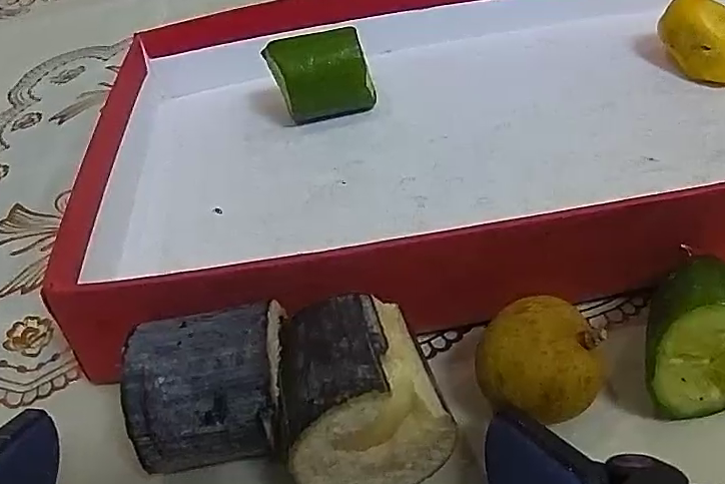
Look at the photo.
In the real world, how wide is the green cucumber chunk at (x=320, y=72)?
Around 34 mm across.
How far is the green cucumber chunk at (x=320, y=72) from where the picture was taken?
It's 271 mm away.
